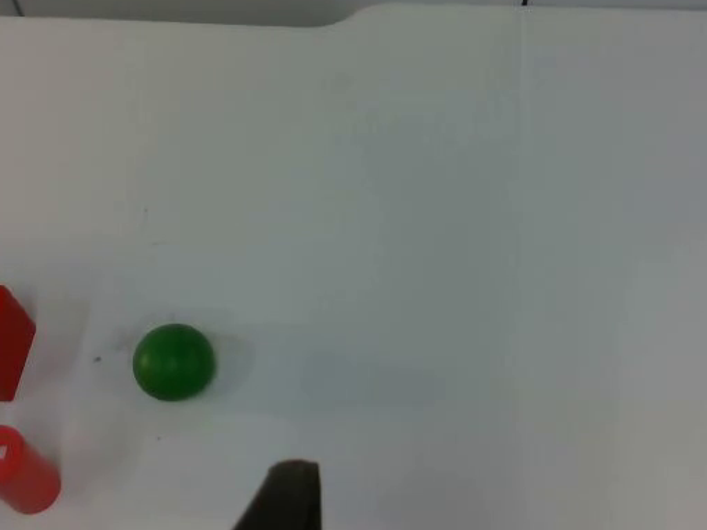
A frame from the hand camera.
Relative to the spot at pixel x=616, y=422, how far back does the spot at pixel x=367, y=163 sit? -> 4.0 inches
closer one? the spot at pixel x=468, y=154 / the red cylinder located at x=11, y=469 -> the red cylinder located at x=11, y=469
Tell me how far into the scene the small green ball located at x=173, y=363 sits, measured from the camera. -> 17.9 inches
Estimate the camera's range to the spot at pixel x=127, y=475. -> 18.0 inches
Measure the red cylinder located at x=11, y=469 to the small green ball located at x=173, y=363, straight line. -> 3.7 inches
